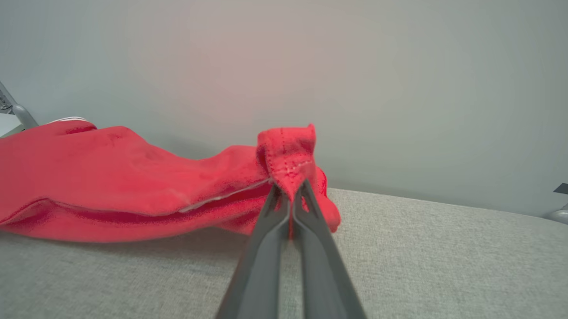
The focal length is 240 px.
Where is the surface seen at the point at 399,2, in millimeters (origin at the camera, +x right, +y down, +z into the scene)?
(123, -168, 249)

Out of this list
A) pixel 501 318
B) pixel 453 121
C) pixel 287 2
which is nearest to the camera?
pixel 501 318

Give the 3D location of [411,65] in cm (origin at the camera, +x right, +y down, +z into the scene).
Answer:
(15.5, -11.5, 28.7)

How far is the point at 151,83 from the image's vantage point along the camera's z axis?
1.229 feet

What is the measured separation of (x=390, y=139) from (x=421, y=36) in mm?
143

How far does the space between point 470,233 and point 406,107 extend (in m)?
0.177

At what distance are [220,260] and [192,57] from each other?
0.933 ft

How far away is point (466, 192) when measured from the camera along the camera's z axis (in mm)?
391

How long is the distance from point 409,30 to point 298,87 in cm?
14.4

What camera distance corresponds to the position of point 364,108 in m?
0.333

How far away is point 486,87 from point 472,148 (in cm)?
9.5

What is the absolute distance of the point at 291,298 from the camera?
6.03 inches

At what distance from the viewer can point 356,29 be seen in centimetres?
27.5

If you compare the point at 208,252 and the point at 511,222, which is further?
the point at 511,222

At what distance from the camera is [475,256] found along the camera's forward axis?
190 millimetres

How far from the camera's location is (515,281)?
17.4 centimetres

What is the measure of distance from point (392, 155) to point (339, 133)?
9.2 centimetres

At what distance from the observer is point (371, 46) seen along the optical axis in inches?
11.14

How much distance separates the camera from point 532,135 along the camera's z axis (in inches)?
12.30

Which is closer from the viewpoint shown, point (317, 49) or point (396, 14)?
point (396, 14)

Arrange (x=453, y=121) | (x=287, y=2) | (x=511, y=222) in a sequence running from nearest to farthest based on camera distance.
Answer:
(x=511, y=222) < (x=287, y=2) < (x=453, y=121)

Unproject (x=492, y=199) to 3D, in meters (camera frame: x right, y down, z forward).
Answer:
(0.349, 0.066, 0.390)

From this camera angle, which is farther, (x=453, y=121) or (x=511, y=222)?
(x=453, y=121)
